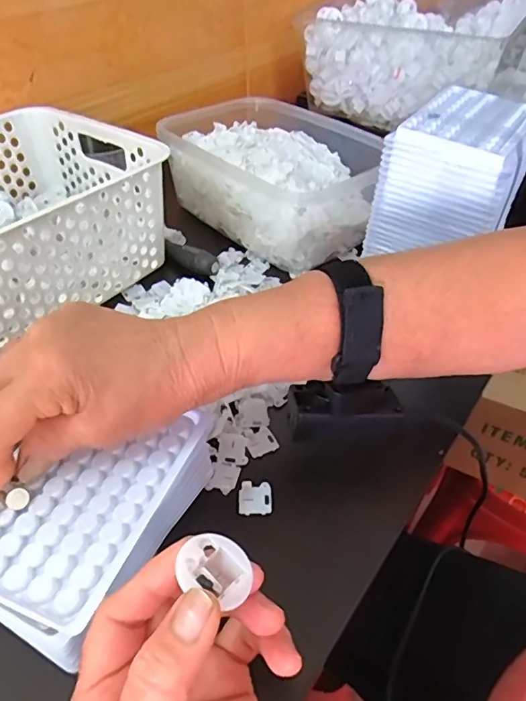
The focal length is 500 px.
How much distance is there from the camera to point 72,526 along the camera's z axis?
10.11 inches

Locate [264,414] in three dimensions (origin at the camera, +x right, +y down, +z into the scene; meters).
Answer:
(0.001, 0.047, 0.364)

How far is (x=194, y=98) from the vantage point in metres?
0.710

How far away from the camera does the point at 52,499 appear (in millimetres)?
270

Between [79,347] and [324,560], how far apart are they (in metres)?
0.233

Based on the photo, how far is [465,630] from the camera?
47.9cm

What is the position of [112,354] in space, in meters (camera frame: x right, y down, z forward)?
(-0.071, 0.002, 0.237)

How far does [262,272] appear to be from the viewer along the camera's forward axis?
49.1 cm

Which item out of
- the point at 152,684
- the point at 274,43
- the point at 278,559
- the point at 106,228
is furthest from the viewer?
the point at 274,43

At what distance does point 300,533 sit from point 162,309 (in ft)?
0.717

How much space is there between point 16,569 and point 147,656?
0.101 metres

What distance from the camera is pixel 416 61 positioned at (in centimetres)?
71.5

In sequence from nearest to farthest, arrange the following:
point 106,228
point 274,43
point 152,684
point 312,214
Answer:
point 152,684
point 106,228
point 312,214
point 274,43

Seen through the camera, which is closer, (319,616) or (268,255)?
(319,616)

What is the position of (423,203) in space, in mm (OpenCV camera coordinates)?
(128, -118, 400)

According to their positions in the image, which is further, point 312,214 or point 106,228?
point 312,214

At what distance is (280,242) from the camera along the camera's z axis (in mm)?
470

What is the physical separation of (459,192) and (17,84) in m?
0.444

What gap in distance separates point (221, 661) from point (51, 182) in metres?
0.505

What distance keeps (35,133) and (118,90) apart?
0.149 m

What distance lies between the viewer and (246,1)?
70.0 centimetres

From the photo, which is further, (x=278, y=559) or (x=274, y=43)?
(x=274, y=43)

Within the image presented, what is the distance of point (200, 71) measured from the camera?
69.0 centimetres
